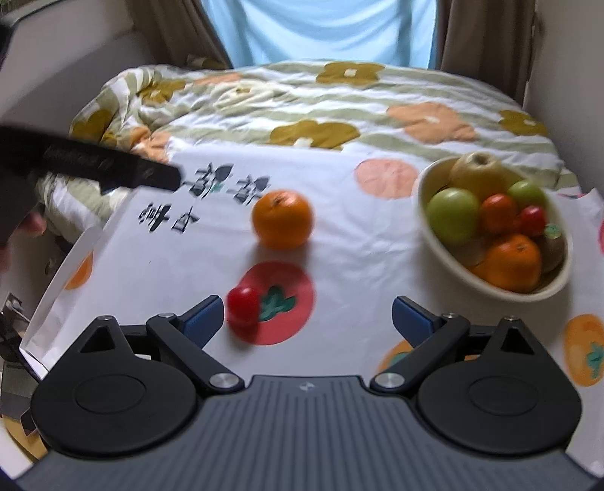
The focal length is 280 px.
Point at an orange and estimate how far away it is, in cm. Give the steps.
Pixel: (282, 215)
Edges: (251, 219), (313, 219)
Apparent size = 313 − 251 = 62 px
Physical size ≈ 5.8 cm
Distance = focal length × physical size ÷ apparent size = 280 × 5.8 ÷ 62 = 26.2 cm
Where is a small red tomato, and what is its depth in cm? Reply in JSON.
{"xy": [533, 222], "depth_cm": 20.6}
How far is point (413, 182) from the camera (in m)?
0.330
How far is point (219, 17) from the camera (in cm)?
125.9
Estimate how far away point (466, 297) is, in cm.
22.5
